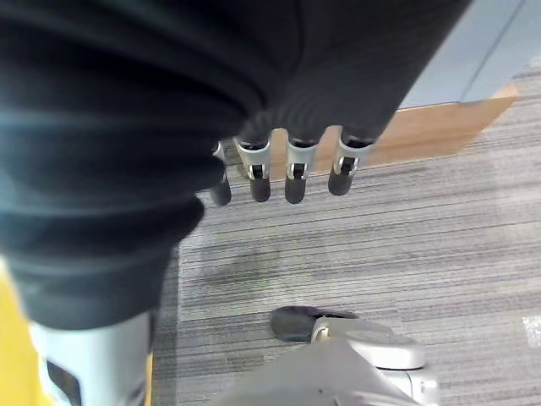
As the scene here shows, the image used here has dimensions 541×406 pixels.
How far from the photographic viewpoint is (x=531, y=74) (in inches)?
22.92

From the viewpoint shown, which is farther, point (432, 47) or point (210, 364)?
point (210, 364)

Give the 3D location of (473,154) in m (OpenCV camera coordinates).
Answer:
(0.457, -0.129, 0.561)

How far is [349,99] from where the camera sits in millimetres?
95

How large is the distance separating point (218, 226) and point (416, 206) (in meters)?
0.428

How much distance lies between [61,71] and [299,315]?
54.0 centimetres

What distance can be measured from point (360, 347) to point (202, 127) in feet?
0.975

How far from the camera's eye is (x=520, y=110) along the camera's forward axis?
1.861ft

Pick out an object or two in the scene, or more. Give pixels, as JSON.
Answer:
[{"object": "grey carpet", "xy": [406, 229]}]

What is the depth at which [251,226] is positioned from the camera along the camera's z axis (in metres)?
0.605

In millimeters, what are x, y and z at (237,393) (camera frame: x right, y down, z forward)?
(-12, 110, 165)

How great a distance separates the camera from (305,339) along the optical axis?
507 mm

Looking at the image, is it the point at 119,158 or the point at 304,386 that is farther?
the point at 304,386

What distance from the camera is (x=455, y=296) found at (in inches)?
19.80

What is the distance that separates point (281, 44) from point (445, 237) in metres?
0.601

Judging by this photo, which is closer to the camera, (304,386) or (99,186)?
(99,186)

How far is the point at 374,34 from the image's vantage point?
6.6cm

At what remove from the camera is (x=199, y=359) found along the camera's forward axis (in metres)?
0.549
